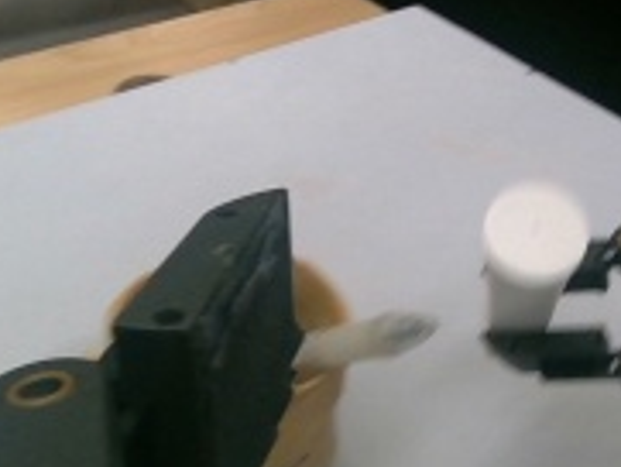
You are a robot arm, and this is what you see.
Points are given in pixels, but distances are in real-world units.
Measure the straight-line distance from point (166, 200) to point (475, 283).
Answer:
6.6 inches
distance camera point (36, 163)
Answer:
16.7 inches
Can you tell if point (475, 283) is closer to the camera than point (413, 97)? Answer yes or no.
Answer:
yes
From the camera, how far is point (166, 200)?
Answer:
16.2 inches
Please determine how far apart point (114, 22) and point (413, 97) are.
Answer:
63.3 inches
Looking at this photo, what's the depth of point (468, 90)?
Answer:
21.2 inches
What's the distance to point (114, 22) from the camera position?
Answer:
77.5 inches
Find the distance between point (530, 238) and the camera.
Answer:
8.6 inches
